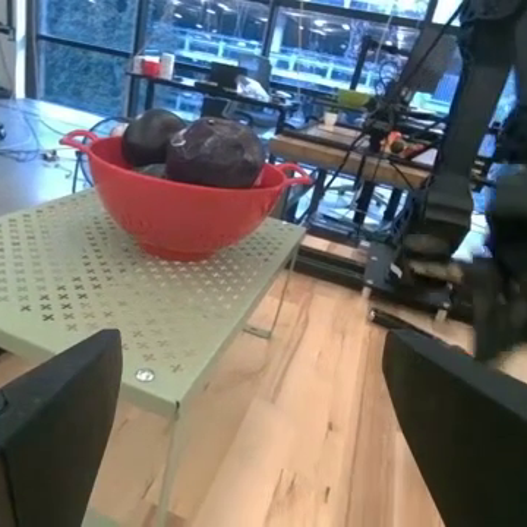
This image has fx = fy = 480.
Euclidean distance to the red bowl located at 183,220 from fingertips:
0.212 m
fingertips → the dark fruit located at 148,132:
0.294 m
Image-frame vertical shift to point the jaws at the wrinkled purple fruit located at 217,148:
Up
